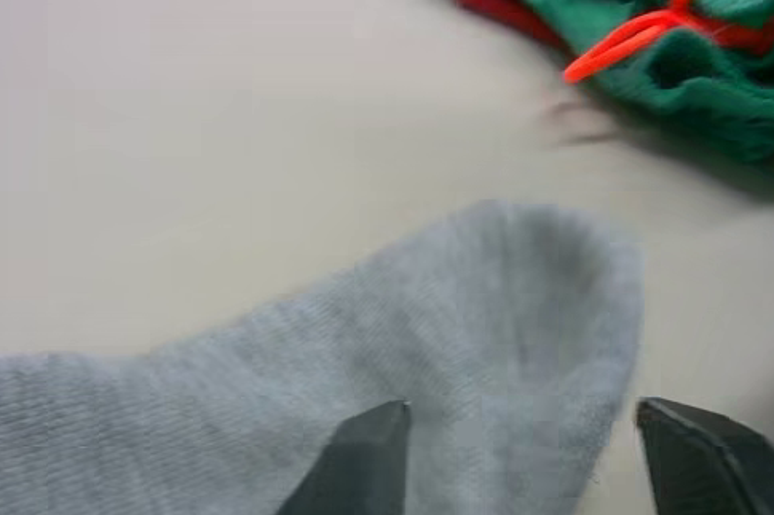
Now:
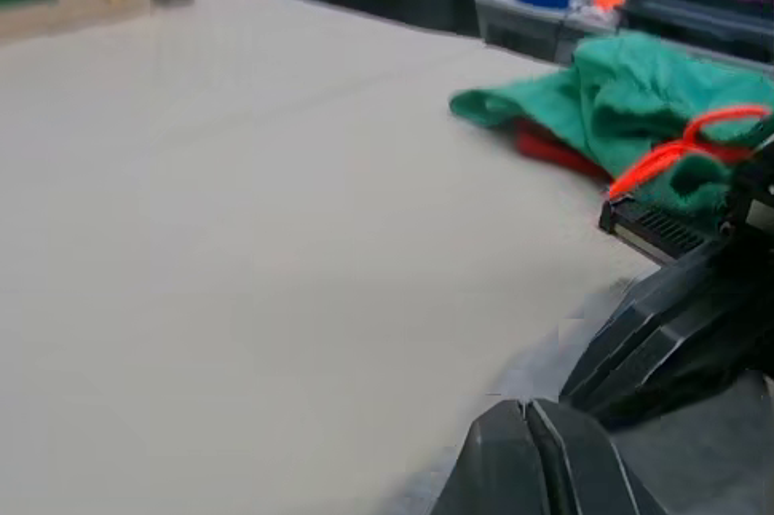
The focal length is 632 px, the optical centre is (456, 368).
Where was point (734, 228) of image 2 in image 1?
moved
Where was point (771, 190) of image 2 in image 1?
moved
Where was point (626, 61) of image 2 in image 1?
out of view
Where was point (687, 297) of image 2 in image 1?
moved
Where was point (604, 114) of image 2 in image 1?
out of view
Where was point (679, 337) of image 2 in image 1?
moved
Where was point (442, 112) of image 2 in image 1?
out of view
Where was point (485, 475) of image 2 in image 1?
on the gripper
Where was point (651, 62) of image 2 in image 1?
out of view
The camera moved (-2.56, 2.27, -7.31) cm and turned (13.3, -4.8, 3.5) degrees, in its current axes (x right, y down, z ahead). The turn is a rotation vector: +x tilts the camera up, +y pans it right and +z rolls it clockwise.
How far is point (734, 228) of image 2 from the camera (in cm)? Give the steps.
Same point in image 1: it moved, so can't triangulate
Estimated depth: about 17.8 cm
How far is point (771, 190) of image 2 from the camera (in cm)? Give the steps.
Same point in image 1: it moved, so can't triangulate
Estimated depth: about 16.4 cm
